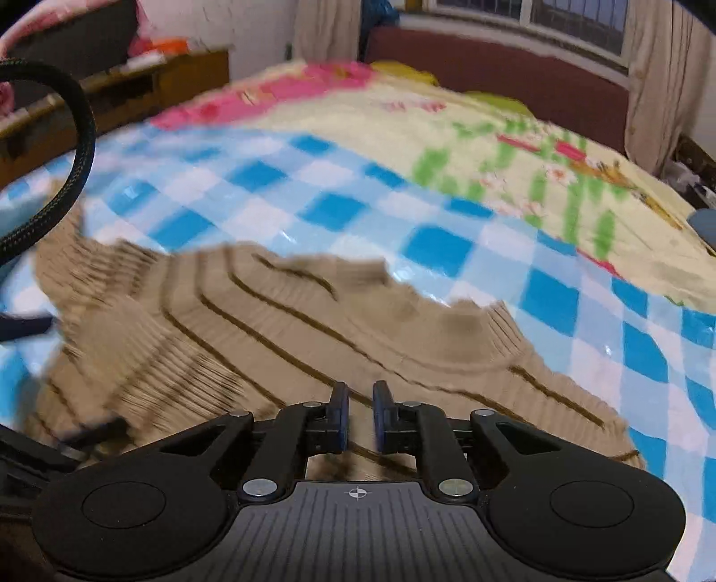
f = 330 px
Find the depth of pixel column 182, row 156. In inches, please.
Roughly 14.7 inches
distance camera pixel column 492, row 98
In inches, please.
Roughly 54.7 inches
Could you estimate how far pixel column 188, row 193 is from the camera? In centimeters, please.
Roughly 32.1 centimeters
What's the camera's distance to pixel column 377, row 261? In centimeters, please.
Roughly 25.2 centimeters
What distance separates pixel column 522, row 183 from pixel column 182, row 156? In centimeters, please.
Roughly 46.2 centimeters
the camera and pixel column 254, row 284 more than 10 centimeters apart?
Yes
